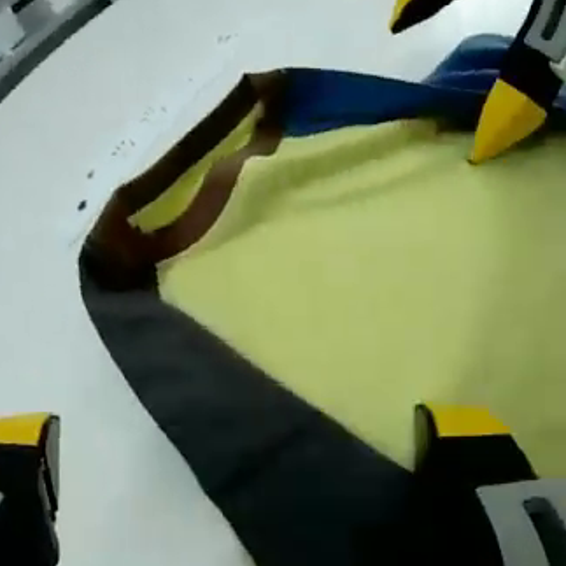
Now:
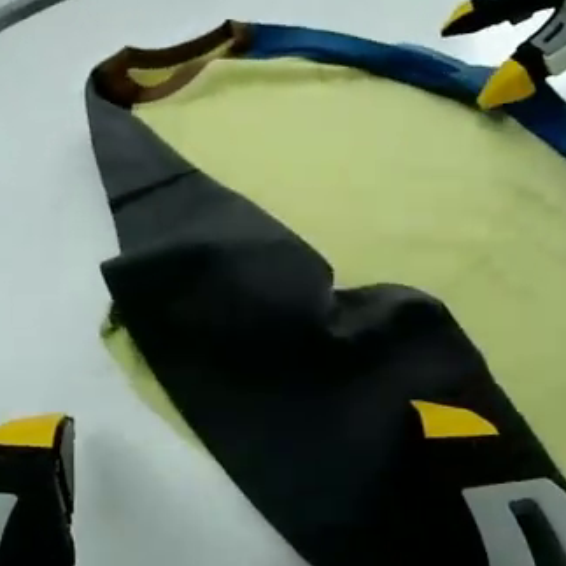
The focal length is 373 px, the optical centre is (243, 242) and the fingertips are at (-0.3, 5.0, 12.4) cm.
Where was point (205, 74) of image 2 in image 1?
[241, 188]
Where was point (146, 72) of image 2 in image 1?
[155, 206]
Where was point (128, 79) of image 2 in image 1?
[135, 232]
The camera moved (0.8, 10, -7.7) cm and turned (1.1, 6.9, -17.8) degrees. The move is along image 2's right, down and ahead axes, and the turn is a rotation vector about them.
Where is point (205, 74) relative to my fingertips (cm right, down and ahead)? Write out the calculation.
Same point in image 1: (241, 188)
Lens distortion: too large to triangulate
Depth by eye ≈ 26.5 cm
Right of the camera ≈ -2.9 cm
Down from the camera ≈ -12.9 cm
From the fingertips = (right, down, depth) − fingertips = (-2.9, -12.9, 26.5) − (-0.3, 5.0, 12.4) = (-2.6, -17.9, 14.1) cm
Is that point where the fingertips would close? no
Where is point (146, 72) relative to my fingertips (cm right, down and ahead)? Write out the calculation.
Same point in image 1: (155, 206)
Lens distortion: too large to triangulate
Depth by eye ≈ 26.1 cm
Right of the camera ≈ -7.6 cm
Down from the camera ≈ -13.2 cm
From the fingertips = (right, down, depth) − fingertips = (-7.6, -13.2, 26.1) − (-0.3, 5.0, 12.4) = (-7.3, -18.2, 13.7) cm
Is that point where the fingertips would close? no
